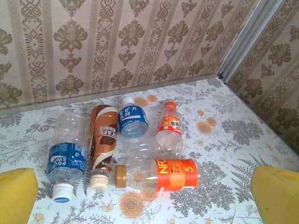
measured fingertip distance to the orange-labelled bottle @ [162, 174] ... 12.1 inches
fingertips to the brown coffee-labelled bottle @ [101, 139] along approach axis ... 10.4 inches
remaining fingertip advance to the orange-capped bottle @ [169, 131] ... 12.3 inches
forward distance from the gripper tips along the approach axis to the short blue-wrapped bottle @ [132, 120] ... 12.4 inches
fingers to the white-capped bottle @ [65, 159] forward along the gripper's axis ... 8.0 inches
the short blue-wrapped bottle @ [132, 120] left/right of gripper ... left
